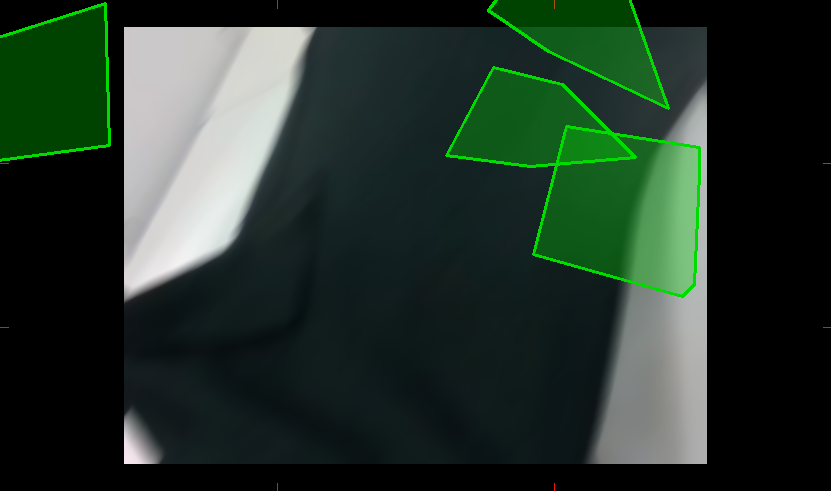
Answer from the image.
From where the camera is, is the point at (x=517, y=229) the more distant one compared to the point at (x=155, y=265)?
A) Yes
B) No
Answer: B
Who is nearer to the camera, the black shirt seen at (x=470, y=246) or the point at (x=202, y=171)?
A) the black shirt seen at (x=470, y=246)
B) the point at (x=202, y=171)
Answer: A
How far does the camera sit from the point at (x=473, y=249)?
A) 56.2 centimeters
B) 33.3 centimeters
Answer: B
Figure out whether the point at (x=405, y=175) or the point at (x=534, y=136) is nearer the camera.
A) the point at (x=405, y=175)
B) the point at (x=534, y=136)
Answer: B
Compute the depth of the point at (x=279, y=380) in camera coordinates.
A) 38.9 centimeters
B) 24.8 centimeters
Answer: A
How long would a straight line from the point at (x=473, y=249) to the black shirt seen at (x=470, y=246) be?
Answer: 0.4 centimeters.
